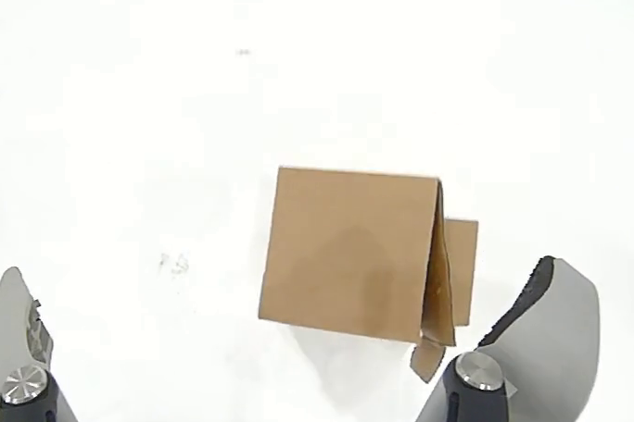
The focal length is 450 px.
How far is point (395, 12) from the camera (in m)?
0.313
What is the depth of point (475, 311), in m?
0.279
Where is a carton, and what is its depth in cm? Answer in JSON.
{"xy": [350, 250], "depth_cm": 21.7}
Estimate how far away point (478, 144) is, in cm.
29.1
